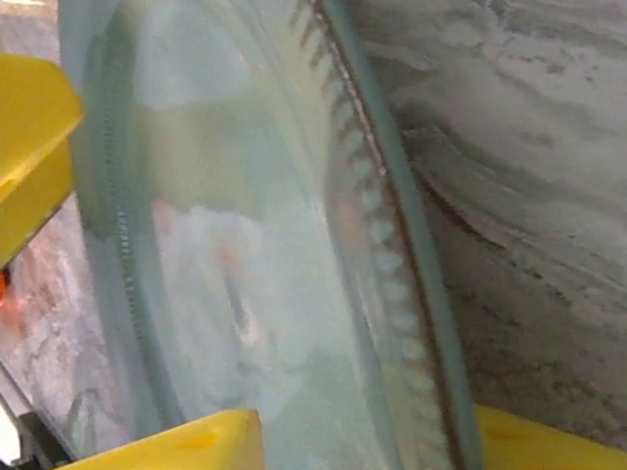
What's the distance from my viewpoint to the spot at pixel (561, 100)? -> 0.098 m
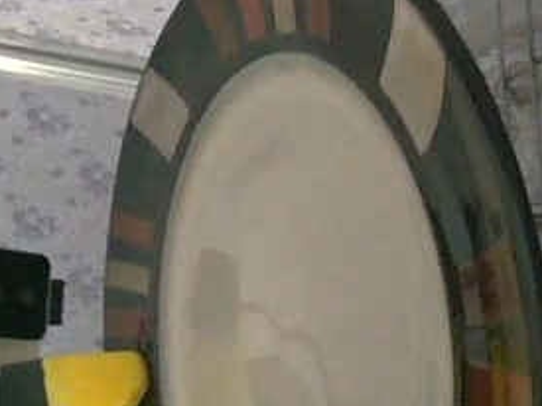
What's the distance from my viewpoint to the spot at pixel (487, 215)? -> 0.134 m
